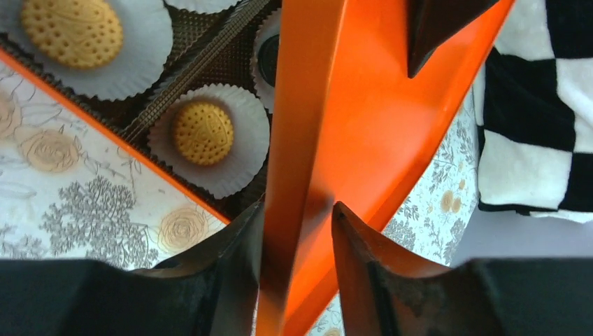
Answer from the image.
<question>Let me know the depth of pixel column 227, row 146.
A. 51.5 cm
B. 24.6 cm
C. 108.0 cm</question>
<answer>B.</answer>
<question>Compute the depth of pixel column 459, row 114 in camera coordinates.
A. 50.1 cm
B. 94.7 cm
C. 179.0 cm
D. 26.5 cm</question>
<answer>A.</answer>
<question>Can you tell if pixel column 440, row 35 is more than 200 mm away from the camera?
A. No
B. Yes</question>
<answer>A.</answer>
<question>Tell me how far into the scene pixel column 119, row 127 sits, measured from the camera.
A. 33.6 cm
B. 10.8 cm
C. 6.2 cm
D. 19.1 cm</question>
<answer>D.</answer>
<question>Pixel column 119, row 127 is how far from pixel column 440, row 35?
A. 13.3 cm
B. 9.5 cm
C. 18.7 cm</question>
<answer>C.</answer>
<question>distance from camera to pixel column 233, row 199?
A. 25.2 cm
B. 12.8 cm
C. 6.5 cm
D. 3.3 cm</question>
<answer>A.</answer>
